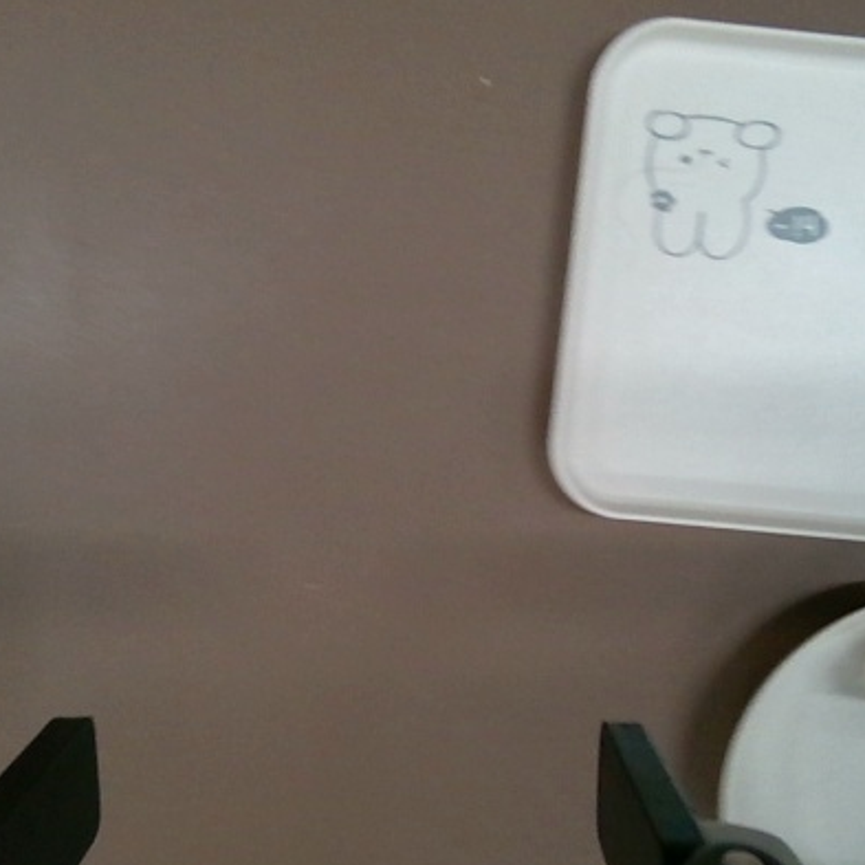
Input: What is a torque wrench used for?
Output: A torque wrench is used to tighten a bolt or nut to a specific torque.
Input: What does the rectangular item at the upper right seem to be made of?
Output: It seems to be made of smooth white plastic.
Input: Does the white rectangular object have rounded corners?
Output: Yes, it does.
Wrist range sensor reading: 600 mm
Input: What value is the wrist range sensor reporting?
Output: The wrist range sensor is reporting 600 mm.
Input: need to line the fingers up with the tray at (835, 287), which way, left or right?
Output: Right.
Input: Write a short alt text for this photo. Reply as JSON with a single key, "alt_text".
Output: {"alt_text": "A brown surface with a white tray showing a simple animal drawing, part of a round white dish, and dark gripper fingers at the bottom edge."}
